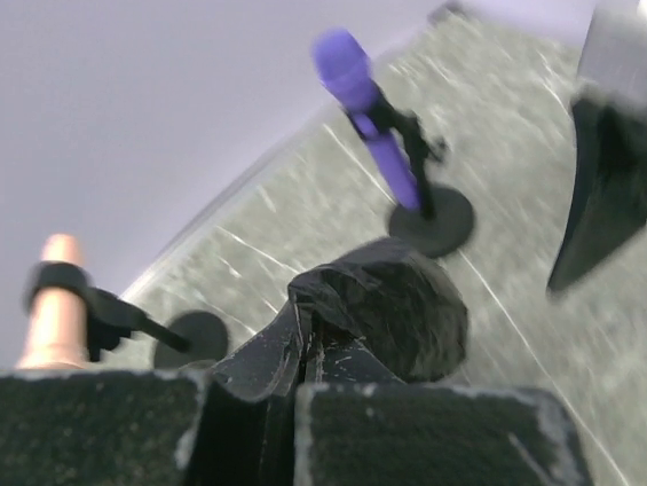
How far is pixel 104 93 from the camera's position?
1.750 feet

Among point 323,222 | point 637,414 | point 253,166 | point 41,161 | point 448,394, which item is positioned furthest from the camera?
point 253,166

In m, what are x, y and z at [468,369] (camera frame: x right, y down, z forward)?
(0.160, 0.139, 0.486)

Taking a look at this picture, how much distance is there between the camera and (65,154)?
0.542 metres

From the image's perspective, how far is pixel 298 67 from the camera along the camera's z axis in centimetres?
69.6

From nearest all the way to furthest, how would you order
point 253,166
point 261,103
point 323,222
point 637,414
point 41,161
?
point 637,414 < point 41,161 < point 323,222 < point 261,103 < point 253,166

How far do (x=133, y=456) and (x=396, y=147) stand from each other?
47.2 cm

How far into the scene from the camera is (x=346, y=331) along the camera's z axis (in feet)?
0.337

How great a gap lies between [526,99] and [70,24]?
0.595 m

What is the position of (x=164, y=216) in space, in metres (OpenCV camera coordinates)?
(-0.244, -0.041, 0.692)

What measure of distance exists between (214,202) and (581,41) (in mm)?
629

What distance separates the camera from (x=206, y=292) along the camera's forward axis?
64.3 centimetres

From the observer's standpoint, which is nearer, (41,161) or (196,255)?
(41,161)

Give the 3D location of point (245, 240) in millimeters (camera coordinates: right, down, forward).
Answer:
(-116, -4, 673)

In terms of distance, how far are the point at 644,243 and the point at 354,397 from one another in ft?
1.941

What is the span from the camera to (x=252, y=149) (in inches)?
28.92

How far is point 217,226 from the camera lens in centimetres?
70.4

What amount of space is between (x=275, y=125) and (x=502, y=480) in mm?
743

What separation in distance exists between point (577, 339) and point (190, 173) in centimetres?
55.8

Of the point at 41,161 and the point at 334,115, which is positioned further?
the point at 334,115

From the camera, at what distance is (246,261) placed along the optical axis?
0.652 m

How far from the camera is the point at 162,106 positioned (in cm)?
58.9

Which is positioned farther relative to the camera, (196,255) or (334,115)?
(334,115)
